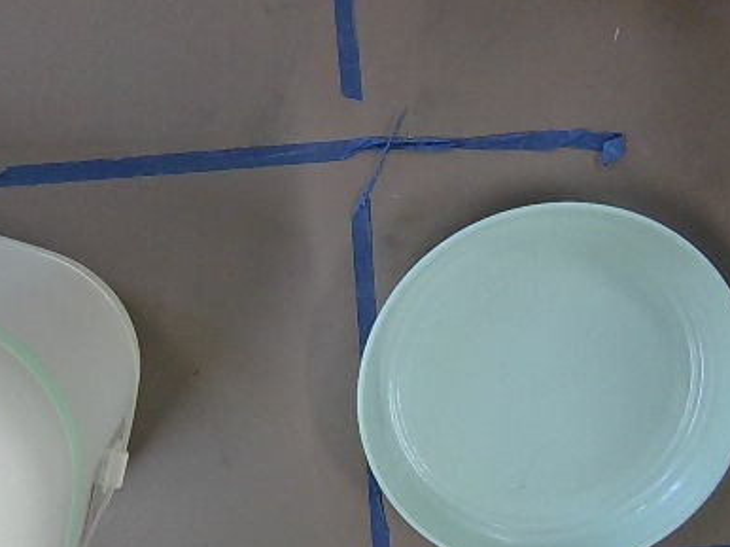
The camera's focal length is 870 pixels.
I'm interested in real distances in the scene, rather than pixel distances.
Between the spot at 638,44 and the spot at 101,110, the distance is 260 millimeters.
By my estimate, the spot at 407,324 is 434 millimeters from the camera.
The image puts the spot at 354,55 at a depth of 423 millimeters.
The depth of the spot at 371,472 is 468 millimeters.
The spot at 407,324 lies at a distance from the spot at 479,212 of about 67 millimeters.
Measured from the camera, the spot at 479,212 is 440 millimeters away.
